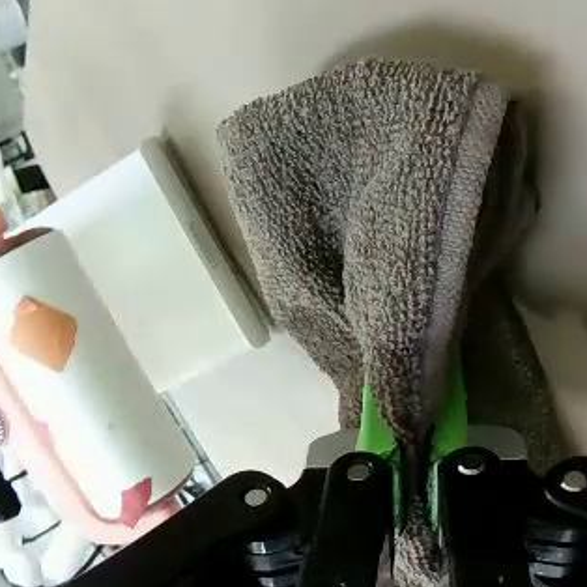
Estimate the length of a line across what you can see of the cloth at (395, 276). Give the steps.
True size ≈ 7.1 cm
Endpoints: (357, 62), (425, 437)
Size in the image = √((425 − 357)² + (437 − 62)²) = 381 px
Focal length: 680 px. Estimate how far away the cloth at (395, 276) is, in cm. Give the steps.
Depth = focal length × true size / size in the image = 680 × 7.1 / 381 = 12.7 cm
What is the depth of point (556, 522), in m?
0.083
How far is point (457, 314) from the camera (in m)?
0.112
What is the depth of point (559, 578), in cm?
8.5
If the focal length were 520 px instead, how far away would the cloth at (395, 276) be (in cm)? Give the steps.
Depth = focal length × true size / size in the image = 520 × 7.1 / 381 = 9.7 cm
